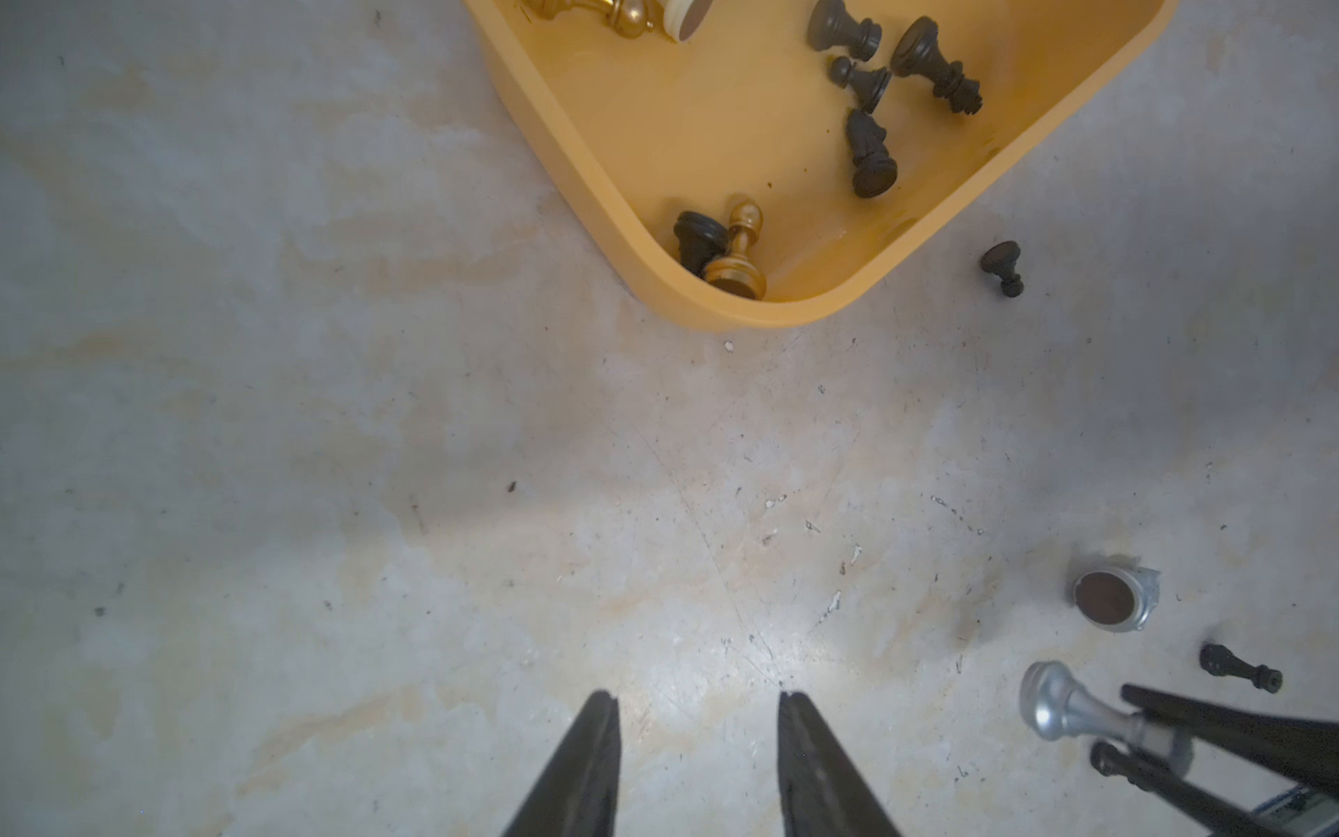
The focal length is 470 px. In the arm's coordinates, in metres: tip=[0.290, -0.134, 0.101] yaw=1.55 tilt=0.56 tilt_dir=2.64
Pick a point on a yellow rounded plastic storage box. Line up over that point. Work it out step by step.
Yellow rounded plastic storage box: at (662, 126)
Going straight down, the gripper lands at: (616, 580)
Offset right in the picture ≈ 0.017 m
Offset up in the picture ≈ 0.163 m
Picture right, in the arm's axes = (cos(yaw), sin(yaw)) = (cos(1.55), sin(1.55)) = (0.021, 1.000)
Picture up, in the arm's axes = (-sin(yaw), cos(yaw)) = (-1.000, 0.021)
Move = offset right × picture right + offset up × picture up = 0.017 × (0.021, 1.000) + 0.163 × (-1.000, 0.021) = (-0.163, 0.020) m
Target = tip + move = (0.290, -0.134) + (-0.163, 0.020) = (0.127, -0.114) m
Distance to move = √((-0.163)² + 0.020²) = 0.164 m
Already lined up (within 0.02 m)? 0.164 ≥ 0.02, so no
